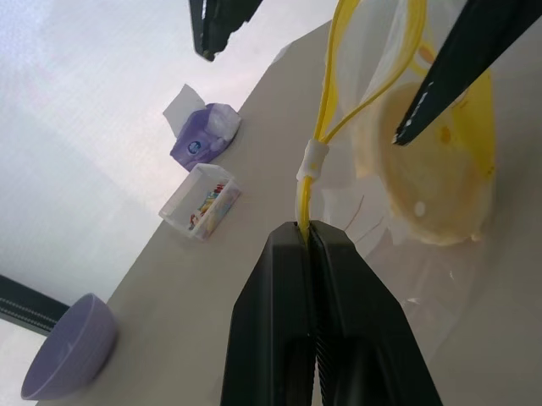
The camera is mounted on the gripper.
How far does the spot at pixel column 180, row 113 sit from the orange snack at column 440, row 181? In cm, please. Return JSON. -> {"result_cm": 56.8}
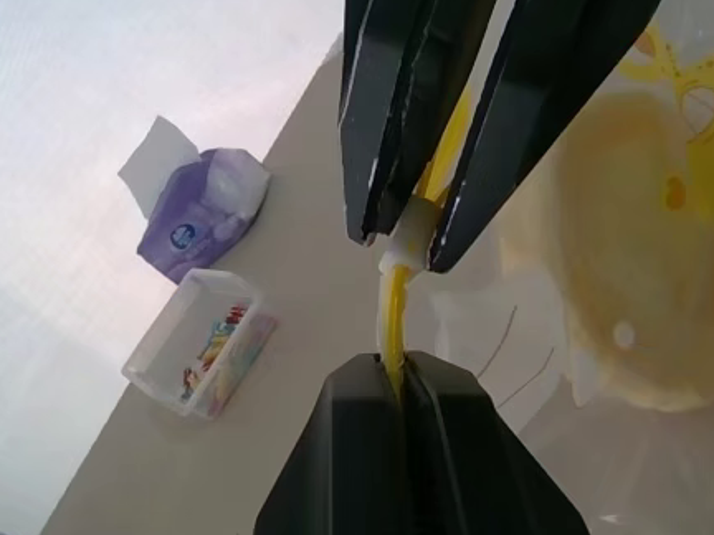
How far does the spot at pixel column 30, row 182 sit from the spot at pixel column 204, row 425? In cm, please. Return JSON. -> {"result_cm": 47.3}
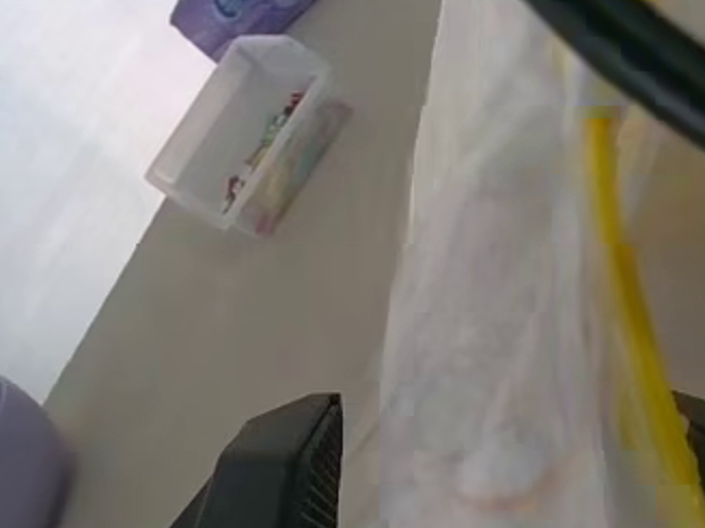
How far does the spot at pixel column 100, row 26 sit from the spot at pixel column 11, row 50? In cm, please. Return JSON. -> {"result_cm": 7.9}
